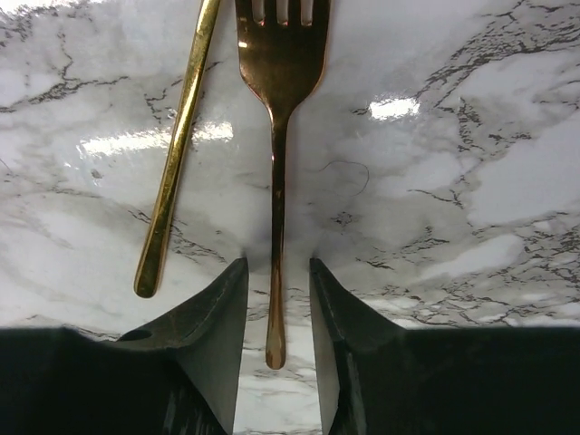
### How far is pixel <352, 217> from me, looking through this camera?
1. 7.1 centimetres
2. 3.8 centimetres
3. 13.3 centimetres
3.

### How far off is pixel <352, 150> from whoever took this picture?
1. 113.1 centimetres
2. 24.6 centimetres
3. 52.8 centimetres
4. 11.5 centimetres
4.

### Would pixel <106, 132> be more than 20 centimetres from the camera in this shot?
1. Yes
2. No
2.

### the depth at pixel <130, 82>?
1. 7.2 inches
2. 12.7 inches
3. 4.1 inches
3.

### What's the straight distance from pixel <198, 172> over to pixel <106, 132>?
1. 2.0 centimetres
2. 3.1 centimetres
2.

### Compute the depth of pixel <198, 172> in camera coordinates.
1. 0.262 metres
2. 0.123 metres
2.

